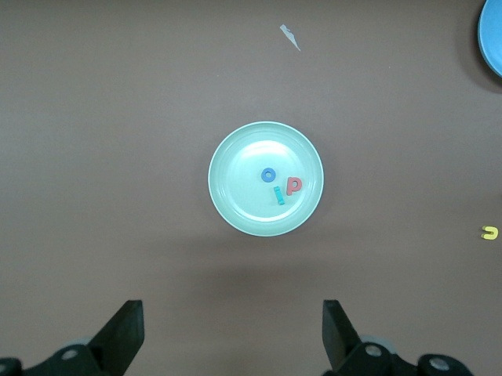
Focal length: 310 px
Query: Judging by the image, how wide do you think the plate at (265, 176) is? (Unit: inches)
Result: Approx. 7.7in
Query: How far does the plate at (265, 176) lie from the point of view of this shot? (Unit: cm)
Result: Approx. 53.8cm
